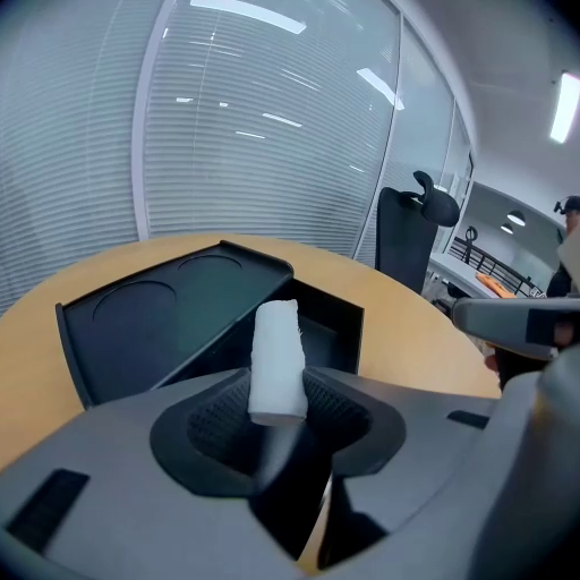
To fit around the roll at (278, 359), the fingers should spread 33 mm.
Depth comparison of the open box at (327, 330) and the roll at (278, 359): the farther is the open box.
